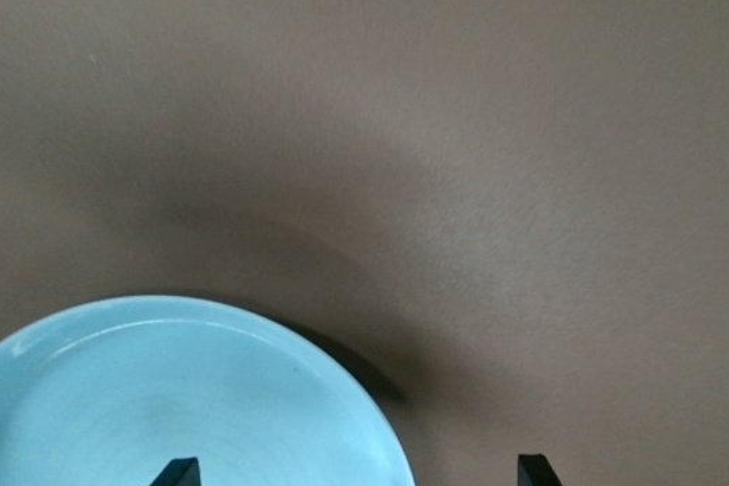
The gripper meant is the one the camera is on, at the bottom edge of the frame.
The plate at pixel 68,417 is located 12 cm from the end effector's fingertips.
